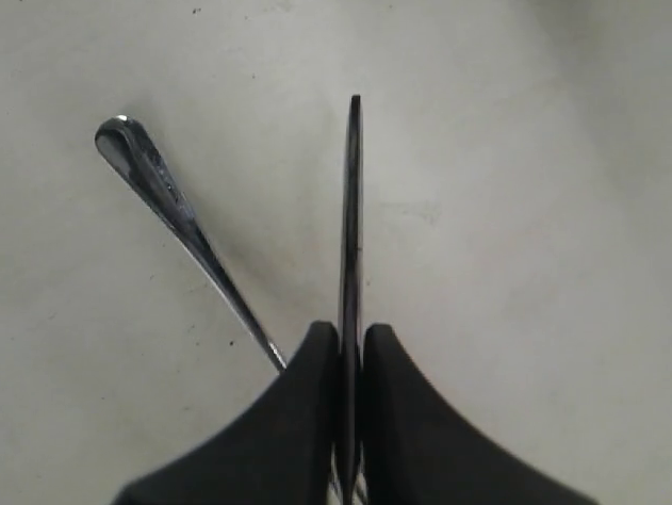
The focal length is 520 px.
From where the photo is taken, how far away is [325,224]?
218mm

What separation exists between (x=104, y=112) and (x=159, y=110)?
0.020 metres

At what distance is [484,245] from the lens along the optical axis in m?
0.228

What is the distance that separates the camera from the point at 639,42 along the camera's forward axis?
0.217 metres

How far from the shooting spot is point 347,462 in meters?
0.113

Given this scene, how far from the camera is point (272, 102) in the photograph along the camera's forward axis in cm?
20.4

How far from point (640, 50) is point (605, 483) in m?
0.205

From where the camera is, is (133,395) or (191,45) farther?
(133,395)

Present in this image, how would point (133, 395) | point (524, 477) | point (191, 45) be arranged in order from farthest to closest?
point (133, 395) → point (191, 45) → point (524, 477)

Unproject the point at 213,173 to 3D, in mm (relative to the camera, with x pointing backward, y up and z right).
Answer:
(-208, 32, -49)

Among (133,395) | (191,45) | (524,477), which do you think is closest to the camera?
(524,477)

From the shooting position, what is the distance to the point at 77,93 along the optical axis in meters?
0.195

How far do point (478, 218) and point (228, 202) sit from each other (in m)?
0.106

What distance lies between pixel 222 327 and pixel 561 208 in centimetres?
15.5

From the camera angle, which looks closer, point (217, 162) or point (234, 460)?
point (234, 460)

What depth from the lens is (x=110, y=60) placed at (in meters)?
0.194

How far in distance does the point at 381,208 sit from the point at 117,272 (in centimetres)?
11.0

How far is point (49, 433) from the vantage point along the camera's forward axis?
223 mm

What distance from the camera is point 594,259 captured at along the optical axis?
237mm

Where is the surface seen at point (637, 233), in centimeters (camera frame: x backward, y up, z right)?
(-23.8, 0.9, 13.5)

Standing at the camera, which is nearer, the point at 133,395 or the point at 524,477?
the point at 524,477

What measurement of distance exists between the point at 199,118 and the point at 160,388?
0.372 ft

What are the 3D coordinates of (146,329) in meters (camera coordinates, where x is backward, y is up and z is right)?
(-0.219, -0.032, -0.078)
